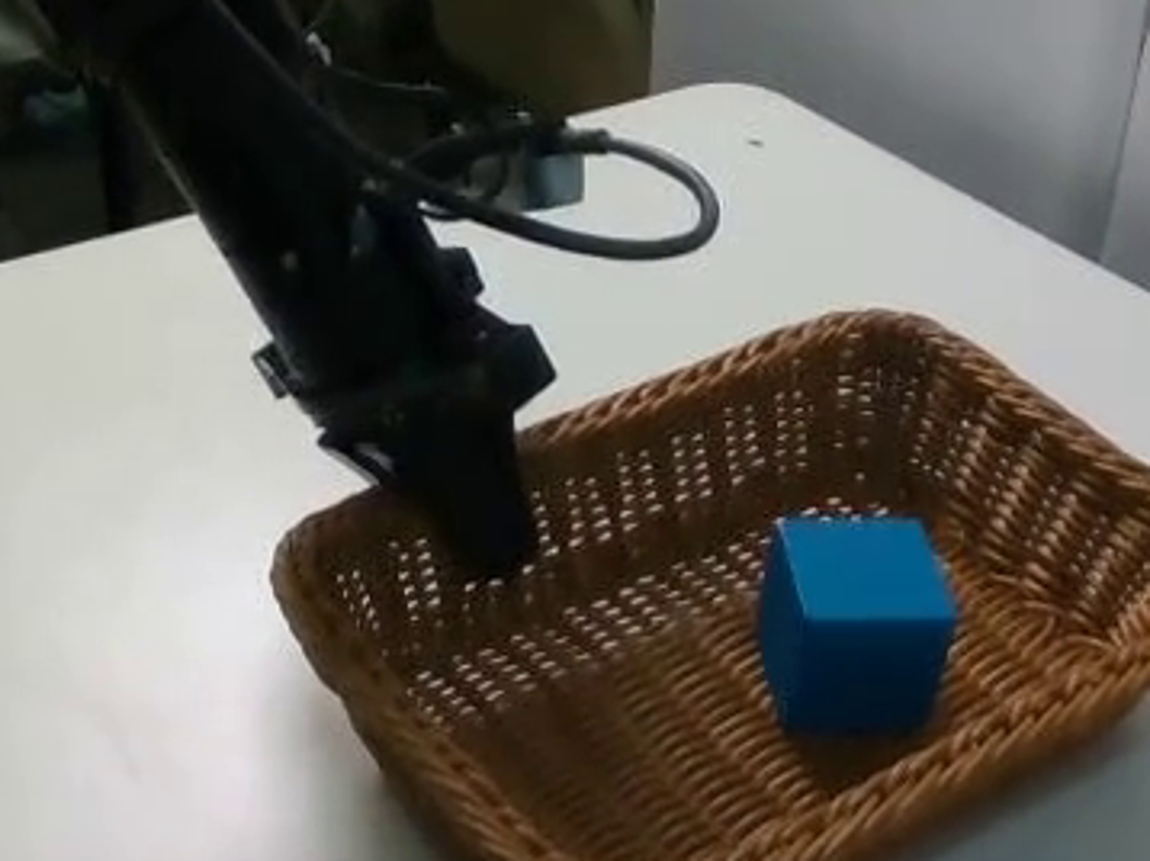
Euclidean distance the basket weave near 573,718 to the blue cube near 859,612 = 4 inches.
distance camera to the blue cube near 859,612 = 25 inches.
